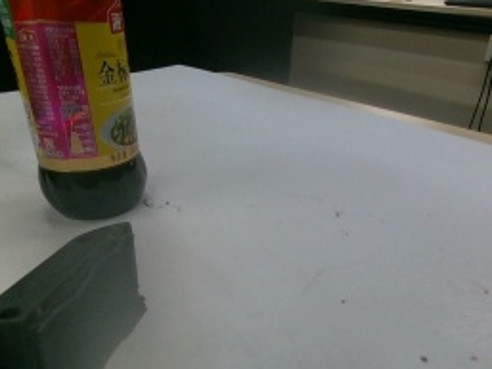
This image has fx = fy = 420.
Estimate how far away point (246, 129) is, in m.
0.433
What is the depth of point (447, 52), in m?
1.410
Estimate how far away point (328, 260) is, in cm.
23.9
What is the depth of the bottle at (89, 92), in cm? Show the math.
Real size: about 5.7 cm
Opposite edges: (25, 108), (129, 83)
Apparent size = sqrt((129 - 25)^2 + (108 - 83)^2) = 107 px
Depth = focal length * real size / apparent size = 420 * 5.7 / 107 = 22.4 cm
